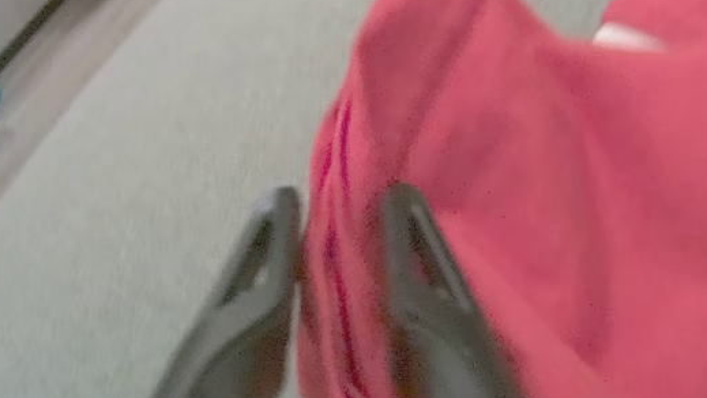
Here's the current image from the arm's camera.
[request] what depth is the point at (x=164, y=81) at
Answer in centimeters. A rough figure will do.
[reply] about 41 cm
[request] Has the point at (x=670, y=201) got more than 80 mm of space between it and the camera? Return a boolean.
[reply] true
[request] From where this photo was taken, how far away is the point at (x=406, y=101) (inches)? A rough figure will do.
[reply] about 5 in
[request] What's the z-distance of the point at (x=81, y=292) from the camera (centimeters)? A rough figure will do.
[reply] about 32 cm
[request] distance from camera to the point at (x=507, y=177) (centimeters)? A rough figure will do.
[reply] about 12 cm
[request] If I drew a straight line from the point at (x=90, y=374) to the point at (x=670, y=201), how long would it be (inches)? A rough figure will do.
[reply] about 9 in
